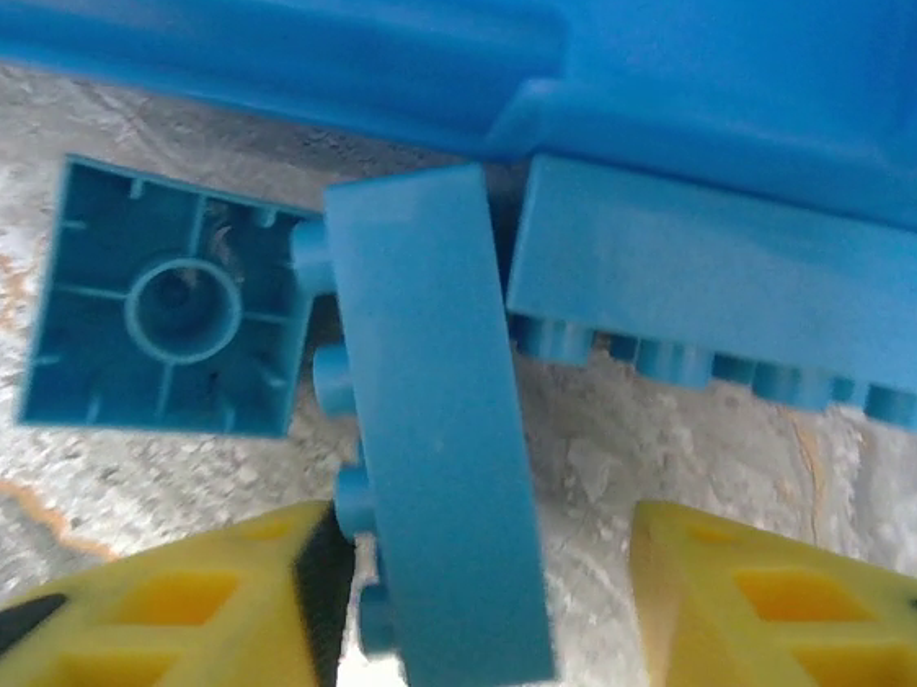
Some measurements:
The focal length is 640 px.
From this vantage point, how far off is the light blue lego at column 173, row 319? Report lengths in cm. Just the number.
10.1

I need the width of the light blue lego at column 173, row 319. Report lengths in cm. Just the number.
3.6

